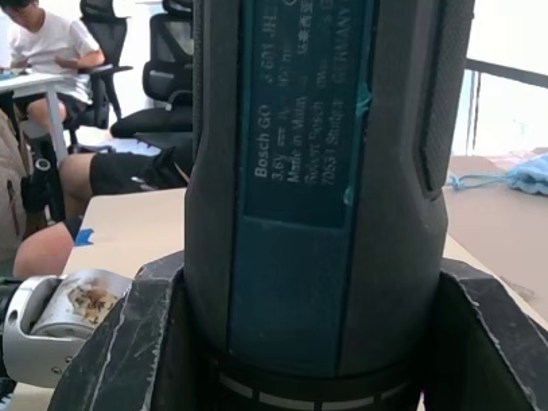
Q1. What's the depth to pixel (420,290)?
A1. Roughly 7.1 cm from the viewpoint.

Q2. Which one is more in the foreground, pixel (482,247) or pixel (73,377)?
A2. Pixel (73,377) is closer to the camera.

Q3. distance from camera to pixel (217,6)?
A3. Pixel (217,6) sits about 6.2 cm away.

